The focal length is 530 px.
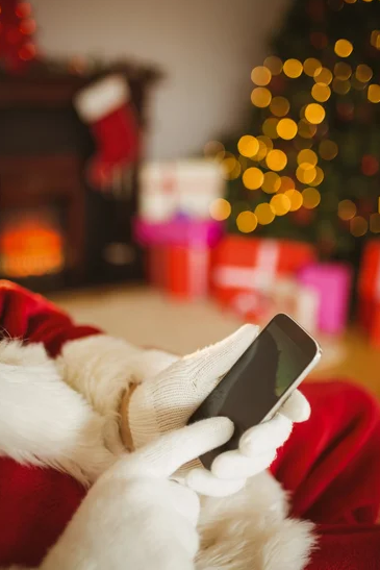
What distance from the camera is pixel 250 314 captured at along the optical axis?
2.57 metres

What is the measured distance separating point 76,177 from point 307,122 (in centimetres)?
126

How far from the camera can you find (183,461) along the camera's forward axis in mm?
643

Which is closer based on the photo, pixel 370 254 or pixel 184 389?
pixel 184 389

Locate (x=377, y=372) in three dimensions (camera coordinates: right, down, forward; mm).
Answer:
(759, 354, 2158)

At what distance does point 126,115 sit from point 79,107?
250 mm

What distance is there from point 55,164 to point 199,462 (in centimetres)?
244

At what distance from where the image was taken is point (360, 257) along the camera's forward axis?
2756mm

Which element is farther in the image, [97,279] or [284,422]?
[97,279]

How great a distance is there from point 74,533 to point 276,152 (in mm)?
2501

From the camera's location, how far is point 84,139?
9.54 feet

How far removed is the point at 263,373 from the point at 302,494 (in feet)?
1.08

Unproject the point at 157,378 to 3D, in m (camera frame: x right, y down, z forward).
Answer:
(-0.05, 0.13, 0.75)

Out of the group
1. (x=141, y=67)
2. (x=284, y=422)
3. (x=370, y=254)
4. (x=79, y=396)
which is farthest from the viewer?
(x=141, y=67)

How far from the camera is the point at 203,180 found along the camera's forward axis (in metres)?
2.92

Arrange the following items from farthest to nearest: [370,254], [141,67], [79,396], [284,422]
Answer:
[141,67], [370,254], [79,396], [284,422]

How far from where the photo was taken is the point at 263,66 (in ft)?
10.3

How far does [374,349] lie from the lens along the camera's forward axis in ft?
7.79

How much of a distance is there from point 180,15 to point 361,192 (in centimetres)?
164

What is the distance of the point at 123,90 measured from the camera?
9.18ft

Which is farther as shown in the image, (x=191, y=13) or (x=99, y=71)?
(x=191, y=13)

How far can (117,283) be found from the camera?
3.20m

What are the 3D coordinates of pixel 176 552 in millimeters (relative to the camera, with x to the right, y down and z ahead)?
(-15, 294, 585)
